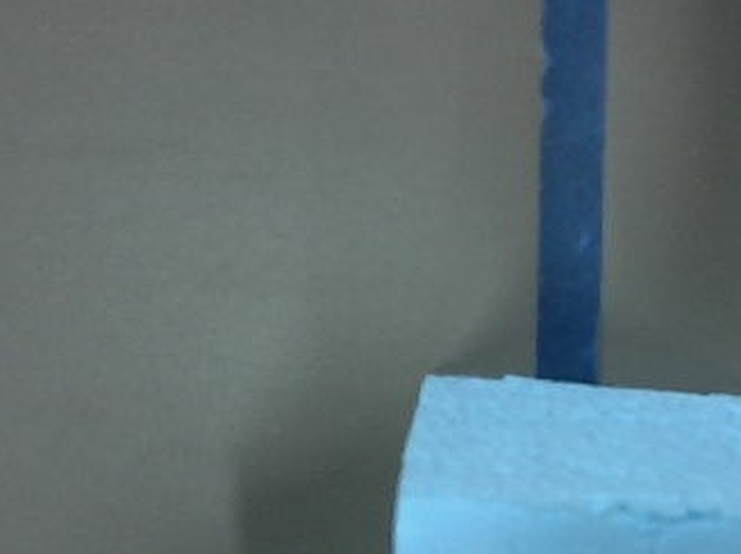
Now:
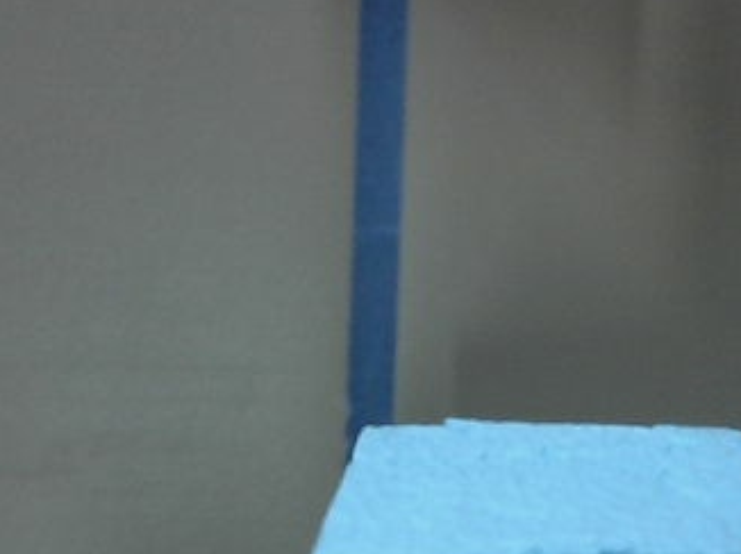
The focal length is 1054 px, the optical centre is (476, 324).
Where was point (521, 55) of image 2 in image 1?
out of view
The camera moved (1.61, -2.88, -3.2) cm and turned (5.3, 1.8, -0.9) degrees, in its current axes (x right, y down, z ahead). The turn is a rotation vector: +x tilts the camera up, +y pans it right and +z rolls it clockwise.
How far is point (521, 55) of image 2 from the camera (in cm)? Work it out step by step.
Same point in image 1: out of view, so can't triangulate
Estimated depth: about 18.9 cm
